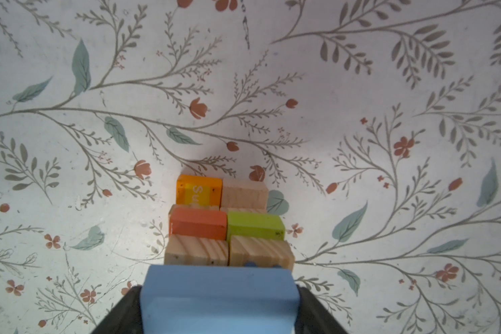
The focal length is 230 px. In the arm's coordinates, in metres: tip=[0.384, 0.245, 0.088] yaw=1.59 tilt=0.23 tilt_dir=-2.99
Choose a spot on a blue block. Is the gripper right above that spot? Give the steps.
Blue block: pixel (214, 311)
Going straight down, the gripper lands at: (217, 301)
Error right in the picture ≈ -0.002 m
Error up in the picture ≈ 0.004 m
Picture right, in the arm's axes = (cos(yaw), sin(yaw)) = (cos(1.59), sin(1.59)) = (-0.019, 1.000)
Picture up, in the arm's axes = (-sin(yaw), cos(yaw)) = (-1.000, -0.019)
Move = error right × picture right + error up × picture up = -0.002 × (-0.019, 1.000) + 0.004 × (-1.000, -0.019) = (-0.004, -0.002) m
Target = tip + move = (0.384, 0.245) + (-0.004, -0.002) = (0.380, 0.243) m
Length of the move = √((-0.004)² + (-0.002)²) = 0.004 m
Lined up (within 0.02 m)? 0.004 < 0.02, so yes
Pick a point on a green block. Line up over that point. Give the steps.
Green block: pixel (256, 225)
Going straight down, the gripper lands at: (217, 301)
Error right in the picture ≈ 0.018 m
Error up in the picture ≈ 0.020 m
Picture right, in the arm's axes = (cos(yaw), sin(yaw)) = (cos(1.59), sin(1.59)) = (-0.019, 1.000)
Picture up, in the arm's axes = (-sin(yaw), cos(yaw)) = (-1.000, -0.019)
Move = error right × picture right + error up × picture up = 0.018 × (-0.019, 1.000) + 0.020 × (-1.000, -0.019) = (-0.020, 0.018) m
Target = tip + move = (0.384, 0.245) + (-0.020, 0.018) = (0.364, 0.263) m
Length of the move = √((-0.020)² + 0.018²) = 0.027 m
Lined up already (within 0.02 m)? 0.027 ≥ 0.02, so no
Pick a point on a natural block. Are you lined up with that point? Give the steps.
Natural block: pixel (244, 193)
Going straight down, the gripper lands at: (217, 301)
Error right in the picture ≈ 0.016 m
Error up in the picture ≈ 0.027 m
Picture right, in the arm's axes = (cos(yaw), sin(yaw)) = (cos(1.59), sin(1.59)) = (-0.019, 1.000)
Picture up, in the arm's axes = (-sin(yaw), cos(yaw)) = (-1.000, -0.019)
Move = error right × picture right + error up × picture up = 0.016 × (-0.019, 1.000) + 0.027 × (-1.000, -0.019) = (-0.027, 0.015) m
Target = tip + move = (0.384, 0.245) + (-0.027, 0.015) = (0.357, 0.260) m
Length of the move = √((-0.027)² + 0.015²) = 0.031 m
Lined up (within 0.02 m)? 0.031 ≥ 0.02, so no
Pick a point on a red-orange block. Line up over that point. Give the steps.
Red-orange block: pixel (197, 223)
Going straight down, the gripper lands at: (217, 301)
Error right in the picture ≈ -0.011 m
Error up in the picture ≈ 0.021 m
Picture right, in the arm's axes = (cos(yaw), sin(yaw)) = (cos(1.59), sin(1.59)) = (-0.019, 1.000)
Picture up, in the arm's axes = (-sin(yaw), cos(yaw)) = (-1.000, -0.019)
Move = error right × picture right + error up × picture up = -0.011 × (-0.019, 1.000) + 0.021 × (-1.000, -0.019) = (-0.021, -0.011) m
Target = tip + move = (0.384, 0.245) + (-0.021, -0.011) = (0.363, 0.234) m
Length of the move = √((-0.021)² + (-0.011)²) = 0.024 m
Lined up already (within 0.02 m)? 0.024 ≥ 0.02, so no
